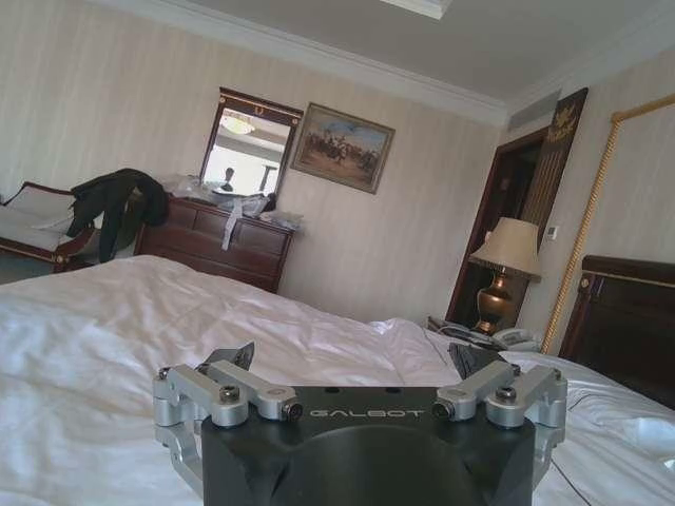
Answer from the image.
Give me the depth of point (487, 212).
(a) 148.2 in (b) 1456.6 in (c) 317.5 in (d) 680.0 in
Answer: a
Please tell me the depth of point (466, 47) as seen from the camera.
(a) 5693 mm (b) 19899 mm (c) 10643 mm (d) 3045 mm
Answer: d
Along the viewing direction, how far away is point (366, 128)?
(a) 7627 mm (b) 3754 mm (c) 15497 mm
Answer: b
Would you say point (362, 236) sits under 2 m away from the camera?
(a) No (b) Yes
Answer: a
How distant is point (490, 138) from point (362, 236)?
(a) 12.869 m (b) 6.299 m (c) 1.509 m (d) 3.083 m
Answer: c
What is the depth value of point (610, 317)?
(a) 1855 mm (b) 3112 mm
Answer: a
